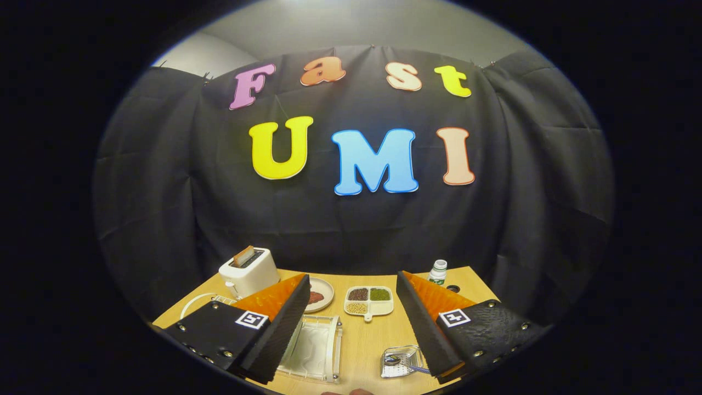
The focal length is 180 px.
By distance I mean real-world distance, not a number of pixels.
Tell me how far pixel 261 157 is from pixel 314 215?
363 mm

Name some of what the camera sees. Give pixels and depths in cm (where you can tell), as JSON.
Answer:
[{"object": "white toaster", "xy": [249, 271], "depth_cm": 42.9}, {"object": "wooden table", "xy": [367, 340]}, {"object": "small see-through basket", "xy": [400, 363]}, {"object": "pale plate", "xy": [320, 298], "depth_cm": 49.4}, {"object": "clear dish rack", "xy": [335, 351]}, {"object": "white bottle", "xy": [437, 272], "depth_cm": 40.2}]

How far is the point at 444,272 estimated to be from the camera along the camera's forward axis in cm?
39.8

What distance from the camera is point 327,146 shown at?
65.7 centimetres

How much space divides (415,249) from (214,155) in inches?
42.67

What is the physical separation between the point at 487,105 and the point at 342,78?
0.728 metres

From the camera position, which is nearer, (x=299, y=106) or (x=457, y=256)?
(x=299, y=106)

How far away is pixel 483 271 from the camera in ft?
2.412

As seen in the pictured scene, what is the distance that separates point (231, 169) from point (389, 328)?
0.916m

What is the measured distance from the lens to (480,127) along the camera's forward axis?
2.023 feet

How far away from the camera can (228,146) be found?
2.112 feet

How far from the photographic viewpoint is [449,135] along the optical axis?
63.6 cm

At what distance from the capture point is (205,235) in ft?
2.355

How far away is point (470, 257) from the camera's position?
0.736 metres

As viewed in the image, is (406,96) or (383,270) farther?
(383,270)

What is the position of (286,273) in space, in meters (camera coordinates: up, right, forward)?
(-0.327, -0.289, 0.656)

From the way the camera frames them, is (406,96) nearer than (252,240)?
Yes

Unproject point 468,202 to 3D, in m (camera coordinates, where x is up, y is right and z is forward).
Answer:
(0.013, 0.502, 0.687)
